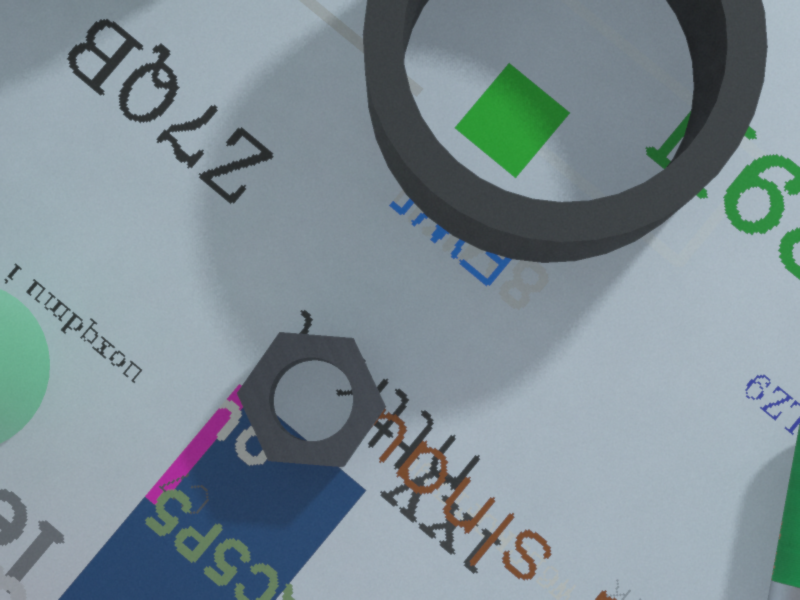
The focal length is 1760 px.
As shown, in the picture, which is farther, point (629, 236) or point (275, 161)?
point (275, 161)

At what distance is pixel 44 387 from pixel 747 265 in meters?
0.184

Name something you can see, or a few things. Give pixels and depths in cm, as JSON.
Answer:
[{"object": "nut", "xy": [269, 378], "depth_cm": 43.7}]

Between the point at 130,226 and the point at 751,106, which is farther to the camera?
the point at 130,226

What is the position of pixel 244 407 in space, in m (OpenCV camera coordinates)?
(-0.038, 0.027, 0.436)

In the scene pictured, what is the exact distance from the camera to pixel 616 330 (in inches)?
17.90

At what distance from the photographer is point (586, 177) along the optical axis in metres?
0.458

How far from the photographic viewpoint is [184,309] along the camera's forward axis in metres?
0.455

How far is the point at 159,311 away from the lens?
1.493 ft

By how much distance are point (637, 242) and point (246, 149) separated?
10.4 cm

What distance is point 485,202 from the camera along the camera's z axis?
1.342ft

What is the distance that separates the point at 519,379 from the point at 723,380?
0.053m

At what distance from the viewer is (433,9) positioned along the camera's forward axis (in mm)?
461

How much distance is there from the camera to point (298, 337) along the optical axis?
43.7 centimetres

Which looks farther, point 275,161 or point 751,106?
point 275,161

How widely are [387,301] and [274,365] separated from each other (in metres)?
0.037

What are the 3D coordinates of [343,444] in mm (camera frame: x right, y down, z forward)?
(-14, 36, 435)

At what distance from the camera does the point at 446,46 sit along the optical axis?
46.1 cm
